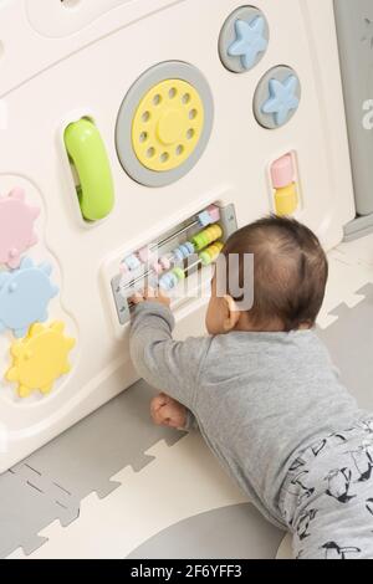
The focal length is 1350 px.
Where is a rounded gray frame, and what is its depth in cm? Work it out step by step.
Pixel: (132, 108)
Edges: (139, 183), (182, 61)
Span in pixels = √((182 - 139)² + (183 - 61)²) = 129 px
Actual span ≈ 18.0 cm
Depth = focal length · actual span / span in pixels = 1350 · 18.0 / 129 = 188.4 cm
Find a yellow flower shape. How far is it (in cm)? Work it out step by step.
Pixel: (40, 358)
Edges: (19, 394), (62, 323)
Span in pixels = √((62 - 19)² + (394 - 323)²) = 83 px
Actual span ≈ 11.7 cm
Depth = focal length · actual span / span in pixels = 1350 · 11.7 / 83 = 190.3 cm
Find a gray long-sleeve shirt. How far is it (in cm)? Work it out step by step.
Pixel: (248, 394)
Edges: (133, 324), (322, 436)
Span in pixels = √((322 - 133)² + (436 - 324)²) = 220 px
Actual span ≈ 29.6 cm
Depth = focal length · actual span / span in pixels = 1350 · 29.6 / 220 = 181.6 cm
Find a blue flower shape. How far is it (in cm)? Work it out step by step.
Pixel: (249, 41)
Edges: (243, 66), (256, 16)
Span in pixels = √((256 - 243)² + (66 - 16)²) = 52 px
Actual span ≈ 7.5 cm
Depth = focal length · actual span / span in pixels = 1350 · 7.5 / 52 = 194.7 cm
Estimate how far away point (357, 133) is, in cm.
220.4
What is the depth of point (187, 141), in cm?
195.2
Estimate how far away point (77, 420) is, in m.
2.01
